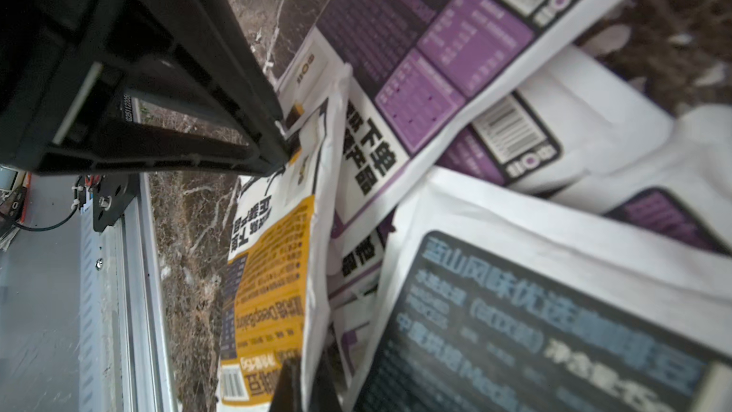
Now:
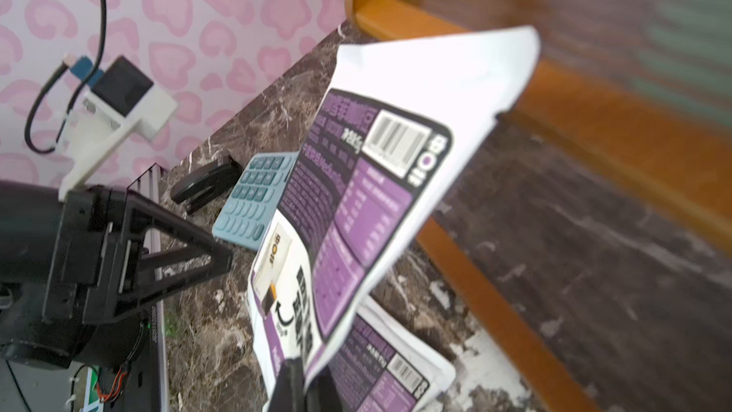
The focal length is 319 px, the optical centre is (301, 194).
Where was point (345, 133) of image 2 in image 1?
moved
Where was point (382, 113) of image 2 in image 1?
moved
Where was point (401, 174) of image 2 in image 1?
moved
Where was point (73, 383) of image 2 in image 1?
[76, 191]
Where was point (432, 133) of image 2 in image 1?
moved
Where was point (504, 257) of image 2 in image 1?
out of view
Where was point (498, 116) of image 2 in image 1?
moved
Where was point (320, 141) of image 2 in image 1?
moved
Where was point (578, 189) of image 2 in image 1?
out of view
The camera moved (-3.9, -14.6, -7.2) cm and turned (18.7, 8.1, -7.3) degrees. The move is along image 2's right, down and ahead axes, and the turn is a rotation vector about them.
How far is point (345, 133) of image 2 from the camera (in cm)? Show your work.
In image 1: it moved, so can't triangulate
Depth by eye ≈ 9.8 cm
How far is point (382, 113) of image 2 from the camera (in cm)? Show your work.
In image 1: it moved, so can't triangulate
Depth by eye ≈ 8.4 cm
